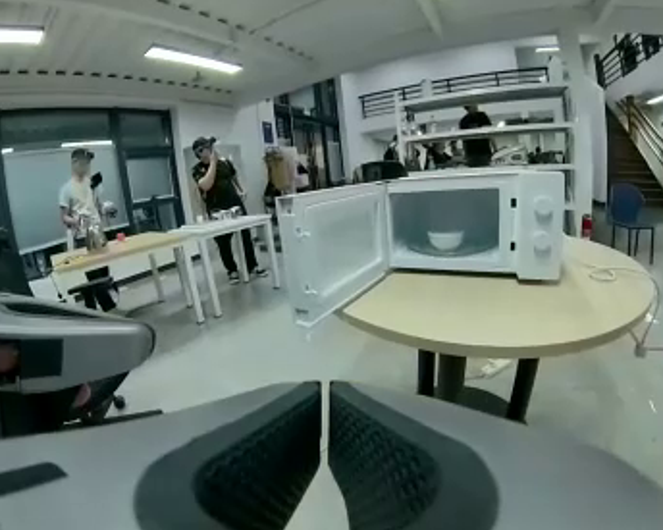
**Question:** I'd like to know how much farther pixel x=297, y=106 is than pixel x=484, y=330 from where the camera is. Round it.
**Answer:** 4.7 m.

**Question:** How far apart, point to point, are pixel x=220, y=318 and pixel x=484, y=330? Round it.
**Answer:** 2.3 m.

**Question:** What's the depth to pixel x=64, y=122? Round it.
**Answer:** 2.9 m.

